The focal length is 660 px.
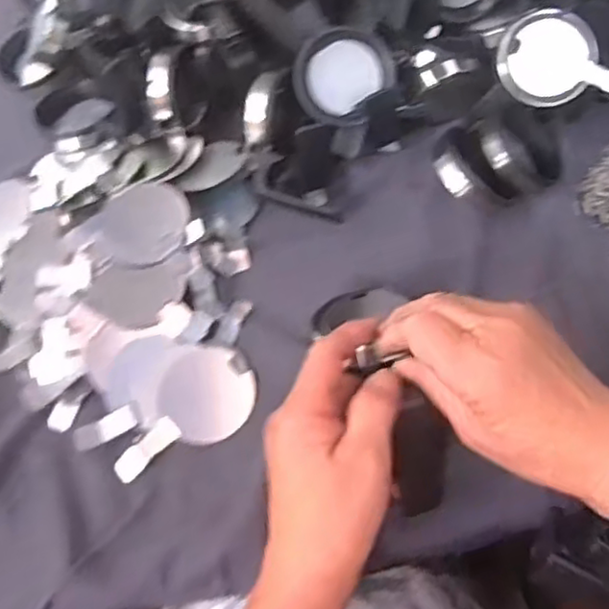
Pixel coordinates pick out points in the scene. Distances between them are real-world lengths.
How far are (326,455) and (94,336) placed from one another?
0.602 feet

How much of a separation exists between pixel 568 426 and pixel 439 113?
11.64 inches

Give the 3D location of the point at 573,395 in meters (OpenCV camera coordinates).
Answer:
(0.127, 0.041, 0.310)

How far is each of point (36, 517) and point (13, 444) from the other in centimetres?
4.6

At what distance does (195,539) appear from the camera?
38.2 cm

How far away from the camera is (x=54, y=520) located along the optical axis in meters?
0.399

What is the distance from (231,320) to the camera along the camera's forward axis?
17.74 inches

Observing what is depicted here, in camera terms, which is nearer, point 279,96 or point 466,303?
point 466,303

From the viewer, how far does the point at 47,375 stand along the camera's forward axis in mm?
430

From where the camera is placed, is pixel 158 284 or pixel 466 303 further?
pixel 158 284

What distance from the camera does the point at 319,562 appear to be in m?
0.320

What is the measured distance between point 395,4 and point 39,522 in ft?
1.326

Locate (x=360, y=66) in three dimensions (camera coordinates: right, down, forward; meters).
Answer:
(0.043, -0.180, 0.475)

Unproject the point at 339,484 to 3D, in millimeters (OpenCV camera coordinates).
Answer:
(18, 80, 325)

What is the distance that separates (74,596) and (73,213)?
0.802 feet

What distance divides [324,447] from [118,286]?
194 millimetres

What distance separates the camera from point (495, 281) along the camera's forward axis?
44.6 centimetres

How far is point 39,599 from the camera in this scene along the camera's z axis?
382mm

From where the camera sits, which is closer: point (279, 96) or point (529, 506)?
point (529, 506)

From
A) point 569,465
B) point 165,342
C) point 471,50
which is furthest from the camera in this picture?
point 471,50

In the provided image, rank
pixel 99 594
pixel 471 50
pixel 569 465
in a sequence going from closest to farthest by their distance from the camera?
pixel 569 465 → pixel 99 594 → pixel 471 50

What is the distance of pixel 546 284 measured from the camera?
1.439ft

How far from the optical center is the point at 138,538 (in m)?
0.387
